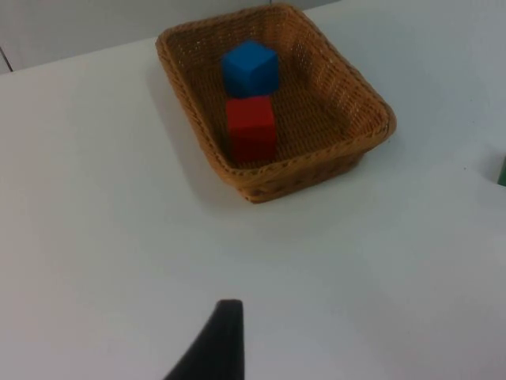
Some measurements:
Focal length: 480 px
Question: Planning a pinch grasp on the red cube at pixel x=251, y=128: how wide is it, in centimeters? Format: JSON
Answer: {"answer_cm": 5.0}

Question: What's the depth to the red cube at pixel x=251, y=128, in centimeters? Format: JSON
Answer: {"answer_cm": 50.5}

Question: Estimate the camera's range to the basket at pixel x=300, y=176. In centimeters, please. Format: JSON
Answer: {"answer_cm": 49.2}

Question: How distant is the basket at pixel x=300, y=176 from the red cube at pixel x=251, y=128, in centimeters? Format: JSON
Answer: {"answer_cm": 7.3}

